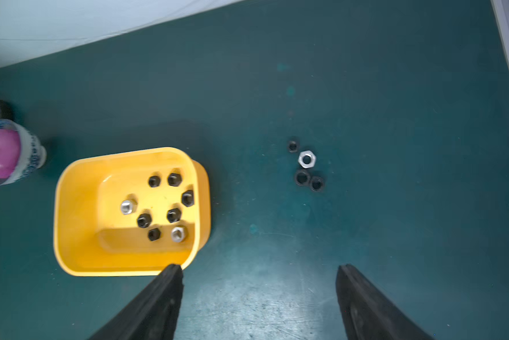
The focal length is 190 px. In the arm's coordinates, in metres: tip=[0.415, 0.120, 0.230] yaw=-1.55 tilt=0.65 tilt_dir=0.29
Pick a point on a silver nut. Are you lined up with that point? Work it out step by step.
Silver nut: pixel (306, 155)
Going straight down, the gripper lands at: (281, 225)
Gap right in the image ~ 0.041 m
Gap up in the image ~ 0.101 m
Image right, in the arm's axes = (cos(yaw), sin(yaw)) = (cos(-1.55), sin(-1.55)) = (0.021, -1.000)
Image up, in the arm's axes = (-sin(yaw), cos(yaw)) = (1.000, 0.021)
Move = gap right * image right + gap up * image up = 0.041 * (0.021, -1.000) + 0.101 * (1.000, 0.021) = (0.102, -0.039) m
Goal = tip + move = (0.415, 0.120) + (0.102, -0.039) = (0.517, 0.081) m
Distance to move = sqrt(0.102**2 + (-0.039)**2) = 0.109 m
Lined up (within 0.02 m)? 0.109 >= 0.02, so no
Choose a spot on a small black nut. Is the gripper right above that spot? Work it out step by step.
Small black nut: pixel (174, 214)
Going straight down, the gripper lands at: (281, 225)
Gap right in the image ~ -0.185 m
Gap up in the image ~ 0.013 m
Image right, in the arm's axes = (cos(yaw), sin(yaw)) = (cos(-1.55), sin(-1.55)) = (0.021, -1.000)
Image up, in the arm's axes = (-sin(yaw), cos(yaw)) = (1.000, 0.021)
Move = gap right * image right + gap up * image up = -0.185 * (0.021, -1.000) + 0.013 * (1.000, 0.021) = (0.009, 0.185) m
Goal = tip + move = (0.415, 0.120) + (0.009, 0.185) = (0.424, 0.305) m
Distance to move = sqrt(0.009**2 + 0.185**2) = 0.185 m
Lined up (within 0.02 m)? 0.185 >= 0.02, so no
